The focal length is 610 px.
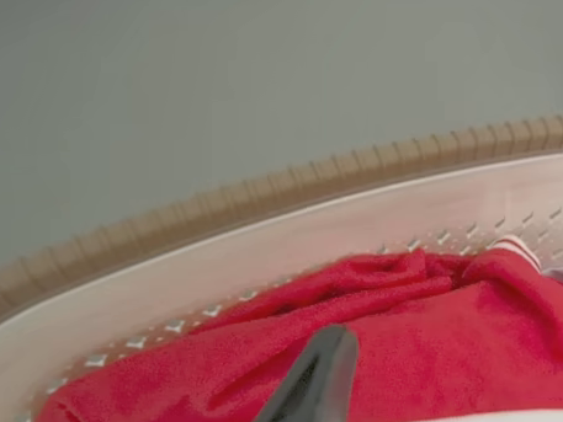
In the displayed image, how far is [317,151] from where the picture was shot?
13.52 inches

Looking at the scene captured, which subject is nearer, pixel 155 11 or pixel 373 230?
pixel 373 230

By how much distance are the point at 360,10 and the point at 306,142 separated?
10.3 cm

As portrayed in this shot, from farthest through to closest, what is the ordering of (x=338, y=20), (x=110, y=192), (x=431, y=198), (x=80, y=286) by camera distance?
(x=338, y=20)
(x=110, y=192)
(x=431, y=198)
(x=80, y=286)

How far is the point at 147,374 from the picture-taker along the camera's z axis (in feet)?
0.622

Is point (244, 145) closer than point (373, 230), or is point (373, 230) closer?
point (373, 230)

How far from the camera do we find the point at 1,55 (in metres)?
0.368

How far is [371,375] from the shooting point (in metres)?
0.180

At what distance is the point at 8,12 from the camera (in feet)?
1.249

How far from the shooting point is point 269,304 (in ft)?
0.658

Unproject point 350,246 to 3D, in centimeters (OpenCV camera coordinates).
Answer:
(2.1, 1.2, 19.7)

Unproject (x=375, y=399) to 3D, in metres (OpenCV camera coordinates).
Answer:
(0.026, 0.056, 0.177)

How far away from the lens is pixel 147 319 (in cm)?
18.8

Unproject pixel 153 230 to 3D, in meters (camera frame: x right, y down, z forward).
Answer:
(-0.032, 0.006, 0.171)

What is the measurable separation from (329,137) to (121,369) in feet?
0.630

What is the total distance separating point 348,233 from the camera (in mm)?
190

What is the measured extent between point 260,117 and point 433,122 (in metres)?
0.097

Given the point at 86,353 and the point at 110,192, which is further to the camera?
the point at 110,192

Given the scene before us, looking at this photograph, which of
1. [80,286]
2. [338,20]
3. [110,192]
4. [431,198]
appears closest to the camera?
[80,286]

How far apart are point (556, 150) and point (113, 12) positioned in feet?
0.916

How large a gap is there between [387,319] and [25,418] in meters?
0.108

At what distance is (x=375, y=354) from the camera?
184 mm

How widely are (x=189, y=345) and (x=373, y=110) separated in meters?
0.207
